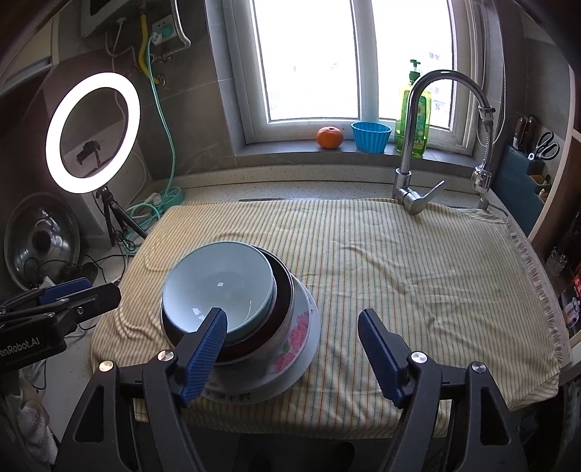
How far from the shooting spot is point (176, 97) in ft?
1.53

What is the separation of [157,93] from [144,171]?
286mm

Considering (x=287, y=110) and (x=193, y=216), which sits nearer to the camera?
(x=193, y=216)

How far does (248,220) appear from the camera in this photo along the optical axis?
45.8 centimetres

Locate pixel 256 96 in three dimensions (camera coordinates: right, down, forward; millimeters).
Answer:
(-107, -477, 564)

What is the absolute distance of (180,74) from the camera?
0.41 m

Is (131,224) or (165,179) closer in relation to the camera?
(131,224)

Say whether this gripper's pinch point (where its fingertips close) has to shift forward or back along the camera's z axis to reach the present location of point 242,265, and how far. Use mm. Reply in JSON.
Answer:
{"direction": "forward", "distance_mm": 98}

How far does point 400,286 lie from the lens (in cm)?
30.6

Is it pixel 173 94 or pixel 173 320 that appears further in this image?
pixel 173 94

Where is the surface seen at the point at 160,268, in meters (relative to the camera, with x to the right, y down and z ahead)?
(-0.256, 0.031, 0.385)

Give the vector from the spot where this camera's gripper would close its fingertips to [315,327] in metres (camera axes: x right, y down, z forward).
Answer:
(0.026, 0.050, 0.119)

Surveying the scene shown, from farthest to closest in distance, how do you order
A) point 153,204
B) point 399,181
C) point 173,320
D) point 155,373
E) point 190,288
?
point 153,204, point 399,181, point 190,288, point 173,320, point 155,373

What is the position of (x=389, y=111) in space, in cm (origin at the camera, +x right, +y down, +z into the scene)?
(30.9, -44.7, 56.3)

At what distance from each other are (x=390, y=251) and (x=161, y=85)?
0.73m

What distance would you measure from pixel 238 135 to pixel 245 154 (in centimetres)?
8.2

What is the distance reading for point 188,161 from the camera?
62.6 cm

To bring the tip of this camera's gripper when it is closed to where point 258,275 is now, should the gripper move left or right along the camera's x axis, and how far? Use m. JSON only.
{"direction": "left", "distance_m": 0.033}

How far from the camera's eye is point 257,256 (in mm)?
221

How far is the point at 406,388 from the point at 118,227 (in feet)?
2.52

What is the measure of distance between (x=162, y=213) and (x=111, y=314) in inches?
14.34

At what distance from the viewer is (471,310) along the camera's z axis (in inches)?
10.13

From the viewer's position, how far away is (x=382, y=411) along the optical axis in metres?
0.20

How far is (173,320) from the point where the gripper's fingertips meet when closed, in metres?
0.11

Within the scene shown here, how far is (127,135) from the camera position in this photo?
0.36 meters

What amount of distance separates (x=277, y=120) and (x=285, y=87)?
117 mm

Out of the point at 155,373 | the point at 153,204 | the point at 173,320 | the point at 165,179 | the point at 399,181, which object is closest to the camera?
the point at 155,373
